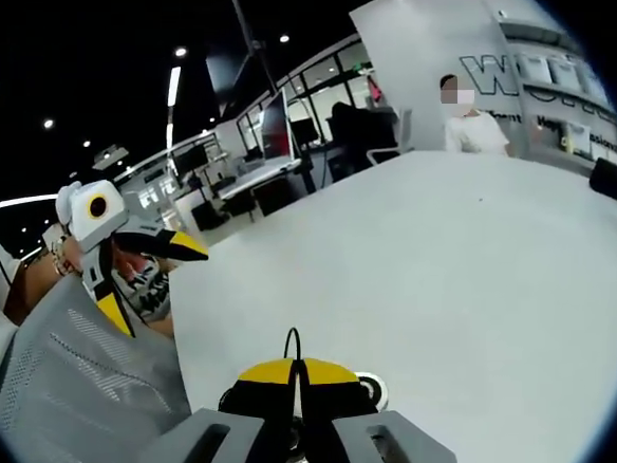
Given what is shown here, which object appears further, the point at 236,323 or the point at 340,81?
the point at 340,81

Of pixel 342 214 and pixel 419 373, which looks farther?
pixel 342 214

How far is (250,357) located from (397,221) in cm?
32.9

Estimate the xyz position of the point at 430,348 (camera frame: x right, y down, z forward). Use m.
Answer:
(0.111, 0.102, 0.160)

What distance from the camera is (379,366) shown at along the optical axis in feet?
0.53

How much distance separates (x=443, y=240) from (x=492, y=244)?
84mm

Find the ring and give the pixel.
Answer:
(293, 343)

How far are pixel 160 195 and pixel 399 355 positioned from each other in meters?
5.04

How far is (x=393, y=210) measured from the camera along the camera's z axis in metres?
0.43

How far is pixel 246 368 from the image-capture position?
0.19m

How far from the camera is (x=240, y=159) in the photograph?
15.970 ft

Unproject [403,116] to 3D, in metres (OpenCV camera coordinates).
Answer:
(0.882, -1.079, 1.763)

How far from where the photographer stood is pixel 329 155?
202.4 cm

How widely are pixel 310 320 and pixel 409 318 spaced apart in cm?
10.9

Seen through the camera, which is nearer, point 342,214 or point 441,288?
point 441,288

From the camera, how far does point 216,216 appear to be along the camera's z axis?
3549mm

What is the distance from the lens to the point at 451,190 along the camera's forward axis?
453 mm

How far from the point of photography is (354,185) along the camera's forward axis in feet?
2.21
